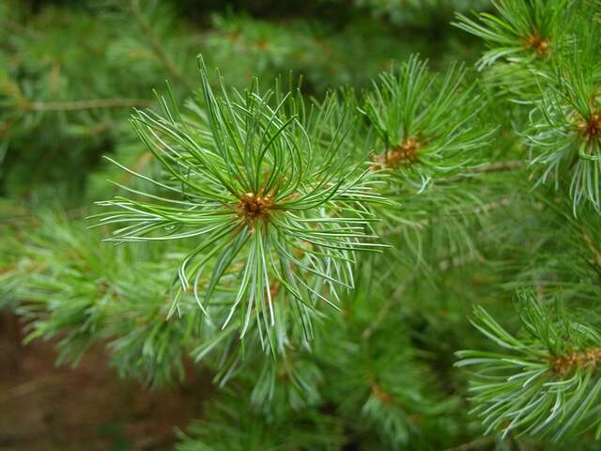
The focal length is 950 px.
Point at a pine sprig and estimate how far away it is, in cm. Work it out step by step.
Pixel: (252, 201)
Edge pixels: (133, 125), (350, 263)
Span in pixels = sqrt((350 - 133)^2 + (263 - 125)^2) = 257 px
Actual span ≈ 11.0 cm
Depth = focal length * actual span / span in pixels = 950 * 11.0 / 257 = 40.7 cm
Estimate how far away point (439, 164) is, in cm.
48.0
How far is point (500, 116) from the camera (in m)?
0.533
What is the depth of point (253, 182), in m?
0.400
